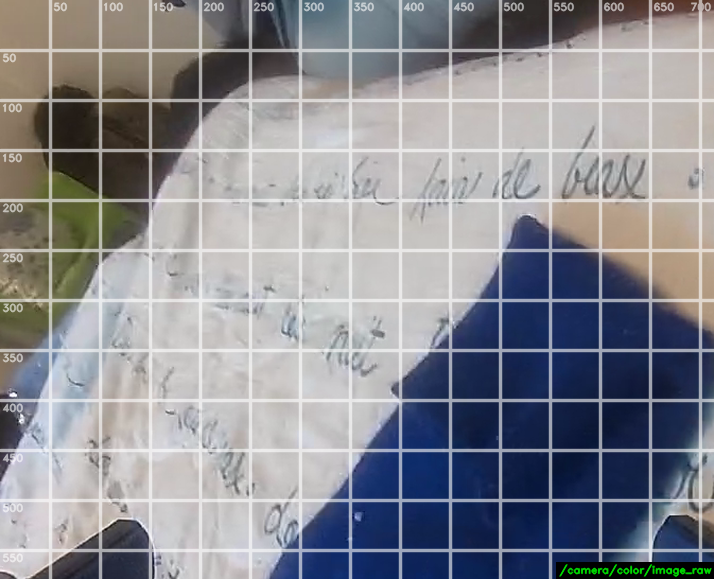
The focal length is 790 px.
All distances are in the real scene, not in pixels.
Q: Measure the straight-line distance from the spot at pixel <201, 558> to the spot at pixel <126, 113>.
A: Looks like 2.48m.
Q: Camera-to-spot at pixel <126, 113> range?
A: It's roughly 2.57m from the lens.
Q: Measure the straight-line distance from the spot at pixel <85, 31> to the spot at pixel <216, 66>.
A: roughly 1.06m
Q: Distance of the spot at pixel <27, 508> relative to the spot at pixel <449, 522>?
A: Approximately 0.52m.
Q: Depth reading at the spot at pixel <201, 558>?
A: 0.30m from the camera.
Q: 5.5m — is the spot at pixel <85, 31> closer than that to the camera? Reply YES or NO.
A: YES
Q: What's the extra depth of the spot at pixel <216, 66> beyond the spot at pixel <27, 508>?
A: 1.08m behind.
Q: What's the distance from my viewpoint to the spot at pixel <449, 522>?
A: About 0.18m.
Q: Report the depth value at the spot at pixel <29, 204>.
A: I'd say 2.47m.
